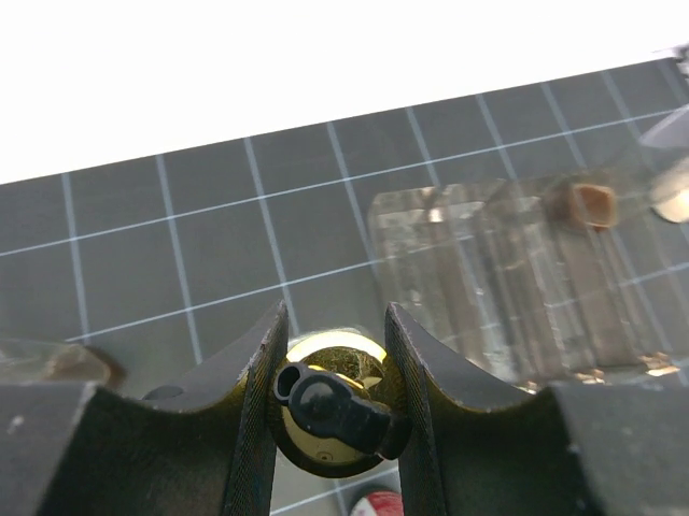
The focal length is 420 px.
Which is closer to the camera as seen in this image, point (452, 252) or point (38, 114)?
point (38, 114)

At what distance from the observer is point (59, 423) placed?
0.034 meters

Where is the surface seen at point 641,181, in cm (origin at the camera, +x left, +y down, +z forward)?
(-33.5, -9.0, 47.4)

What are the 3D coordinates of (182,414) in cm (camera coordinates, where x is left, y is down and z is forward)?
(2.0, 1.8, 5.0)

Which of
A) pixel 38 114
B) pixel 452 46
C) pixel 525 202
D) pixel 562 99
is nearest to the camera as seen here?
pixel 38 114

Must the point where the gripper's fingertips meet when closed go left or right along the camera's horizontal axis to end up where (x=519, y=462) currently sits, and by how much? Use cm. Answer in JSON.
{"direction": "right", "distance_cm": 2.3}

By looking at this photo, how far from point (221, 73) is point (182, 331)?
0.268m

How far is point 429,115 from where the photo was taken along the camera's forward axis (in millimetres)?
556

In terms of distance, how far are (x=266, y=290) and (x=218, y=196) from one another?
0.414 ft

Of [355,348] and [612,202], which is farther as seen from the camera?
[612,202]

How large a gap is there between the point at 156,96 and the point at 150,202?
0.117 m

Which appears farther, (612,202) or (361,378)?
(612,202)

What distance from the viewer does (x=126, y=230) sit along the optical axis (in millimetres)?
465

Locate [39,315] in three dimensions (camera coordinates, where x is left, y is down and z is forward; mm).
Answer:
(314, 57, 428)

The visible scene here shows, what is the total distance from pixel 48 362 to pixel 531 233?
0.550m

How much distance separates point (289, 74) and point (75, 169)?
266mm

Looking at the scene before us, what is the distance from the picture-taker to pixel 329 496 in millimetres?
414

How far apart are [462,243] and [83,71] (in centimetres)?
42.6

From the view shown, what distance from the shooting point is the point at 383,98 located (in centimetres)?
54.8

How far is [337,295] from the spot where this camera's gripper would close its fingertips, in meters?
0.324

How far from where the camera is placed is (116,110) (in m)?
0.428

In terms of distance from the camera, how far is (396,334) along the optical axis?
11.9 cm

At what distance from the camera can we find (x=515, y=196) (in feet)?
1.755

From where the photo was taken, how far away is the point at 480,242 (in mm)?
512

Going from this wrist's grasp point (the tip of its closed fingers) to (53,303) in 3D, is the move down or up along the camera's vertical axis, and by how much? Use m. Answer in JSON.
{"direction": "down", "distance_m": 0.027}

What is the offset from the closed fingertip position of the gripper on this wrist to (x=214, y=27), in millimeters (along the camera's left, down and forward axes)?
(114, -227, 225)

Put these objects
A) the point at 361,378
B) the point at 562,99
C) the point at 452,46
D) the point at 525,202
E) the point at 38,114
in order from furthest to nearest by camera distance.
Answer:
the point at 562,99, the point at 525,202, the point at 452,46, the point at 38,114, the point at 361,378
